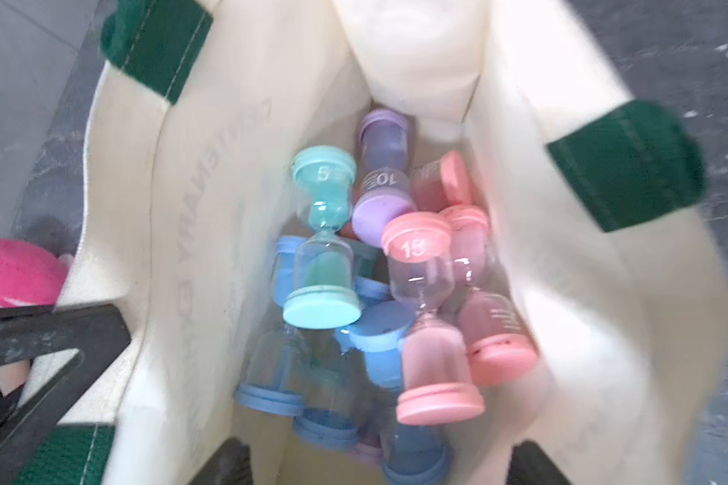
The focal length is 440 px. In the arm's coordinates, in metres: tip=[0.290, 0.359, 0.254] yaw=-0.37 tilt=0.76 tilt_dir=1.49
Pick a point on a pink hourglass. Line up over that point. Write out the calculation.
Pink hourglass: at (426, 318)
Going straight down, the gripper lands at: (460, 390)
Gap right in the picture: about -0.019 m
Gap up in the picture: about 0.033 m
Picture right, in the arm's axes = (cos(yaw), sin(yaw)) = (cos(-0.37), sin(-0.37)) = (0.932, -0.362)
Picture up, in the arm's axes = (-sin(yaw), cos(yaw)) = (0.362, 0.932)
Move = gap right * picture right + gap up * picture up = -0.019 * (0.932, -0.362) + 0.033 * (0.362, 0.932) = (-0.006, 0.038) m
New position = tip + move = (0.290, 0.359) + (-0.006, 0.038) = (0.284, 0.397) m
Length of the move = sqrt((-0.006)^2 + 0.038^2) = 0.038 m
Lined up to begin with (within 0.02 m)? 0.038 >= 0.02, so no
